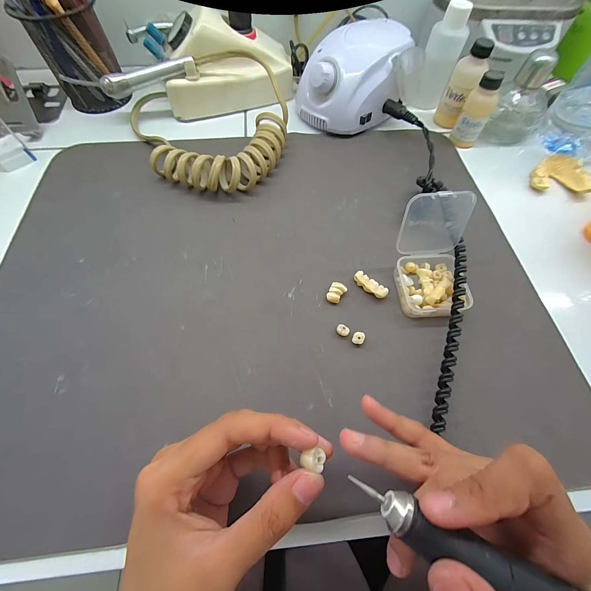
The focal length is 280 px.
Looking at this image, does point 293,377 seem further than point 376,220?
No

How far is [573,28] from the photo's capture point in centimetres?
39.3

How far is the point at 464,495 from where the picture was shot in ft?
0.358

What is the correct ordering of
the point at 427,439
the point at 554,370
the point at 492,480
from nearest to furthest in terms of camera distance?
the point at 492,480, the point at 427,439, the point at 554,370

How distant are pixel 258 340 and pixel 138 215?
191 millimetres

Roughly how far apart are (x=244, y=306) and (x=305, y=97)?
0.922 ft

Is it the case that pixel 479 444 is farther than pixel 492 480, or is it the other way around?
pixel 479 444

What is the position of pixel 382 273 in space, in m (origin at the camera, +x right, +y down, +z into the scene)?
(0.082, -0.021, 0.265)

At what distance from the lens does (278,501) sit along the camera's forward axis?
128mm

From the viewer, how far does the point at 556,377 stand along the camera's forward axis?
0.229m

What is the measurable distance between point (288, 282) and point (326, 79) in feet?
0.781

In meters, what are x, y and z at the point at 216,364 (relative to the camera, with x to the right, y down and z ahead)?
(-0.063, 0.055, 0.226)

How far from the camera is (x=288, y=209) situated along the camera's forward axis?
0.300 meters

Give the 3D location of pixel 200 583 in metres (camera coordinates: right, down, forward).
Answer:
(-0.041, 0.123, 0.121)

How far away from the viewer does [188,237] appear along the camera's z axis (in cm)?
28.2

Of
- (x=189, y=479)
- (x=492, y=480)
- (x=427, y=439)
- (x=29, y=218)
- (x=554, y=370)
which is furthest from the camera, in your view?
(x=29, y=218)

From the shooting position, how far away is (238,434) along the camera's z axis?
0.135 m

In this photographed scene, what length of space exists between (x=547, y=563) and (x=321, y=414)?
125 millimetres

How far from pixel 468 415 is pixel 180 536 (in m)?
0.200

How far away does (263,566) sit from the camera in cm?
31.2

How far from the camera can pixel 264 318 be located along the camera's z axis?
24.4 centimetres

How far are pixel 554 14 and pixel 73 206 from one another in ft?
1.925

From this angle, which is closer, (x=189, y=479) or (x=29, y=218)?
(x=189, y=479)
